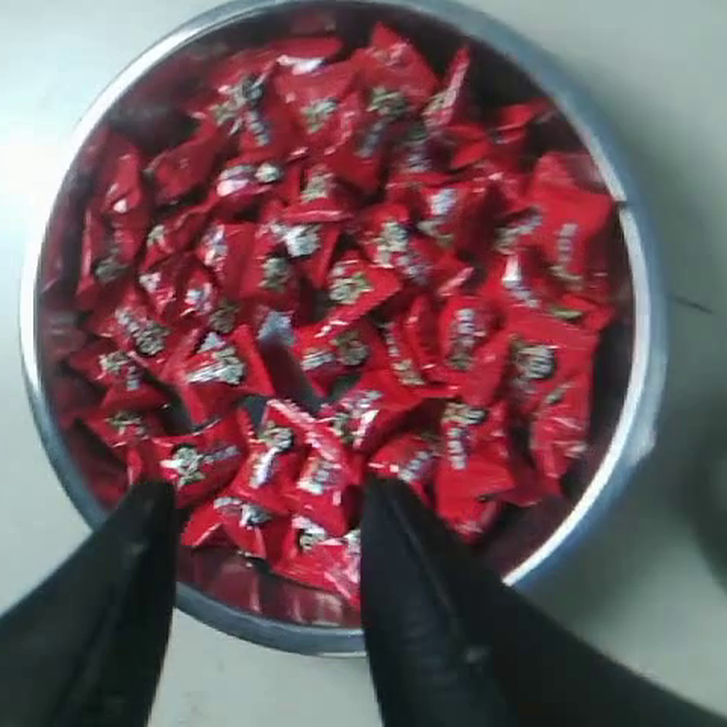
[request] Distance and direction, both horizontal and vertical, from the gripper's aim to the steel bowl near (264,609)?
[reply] Left: 0.1cm, down: 11.2cm
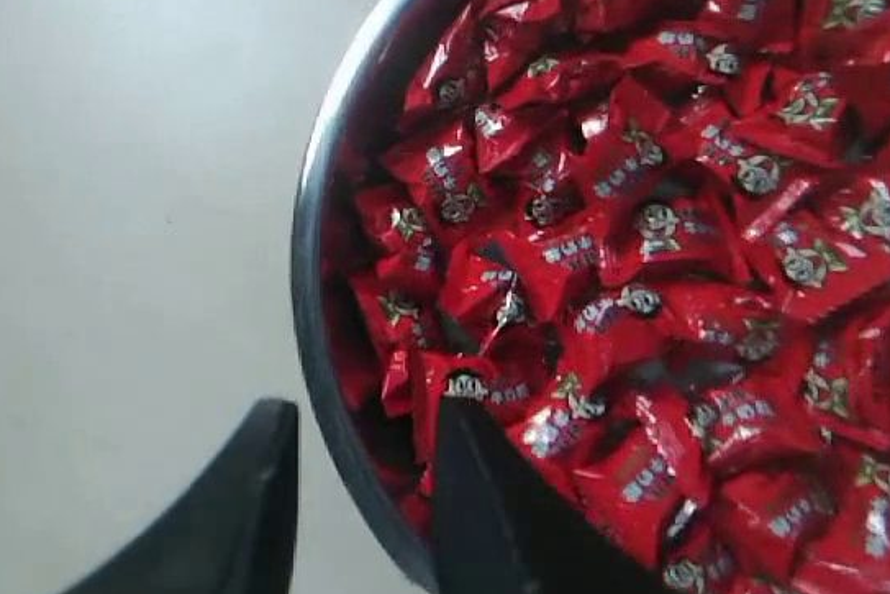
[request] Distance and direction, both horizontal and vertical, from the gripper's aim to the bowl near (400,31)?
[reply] Right: 1.1cm, up: 4.6cm
